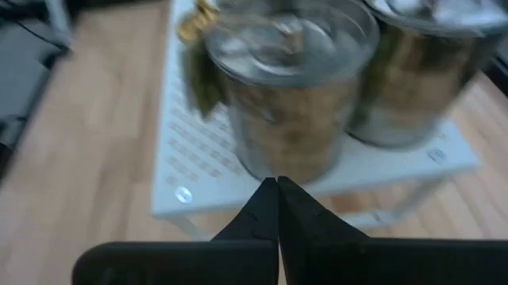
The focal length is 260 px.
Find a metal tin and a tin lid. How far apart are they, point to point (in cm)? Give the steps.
Metal tin: pixel (434, 50), depth ≈ 11.2 cm
Tin lid: pixel (298, 47), depth ≈ 11.7 cm
Offset in the image plane ≈ 5.9 cm
Depth offset = 11.7 - 11.2 = 0.5 cm
Total distance = √(offset in the image plane² + depth offset²) = √(5.9² + 0.5²) = 5.9 cm
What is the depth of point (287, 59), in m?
0.11
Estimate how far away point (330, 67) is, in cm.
10.2
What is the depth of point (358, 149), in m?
0.18
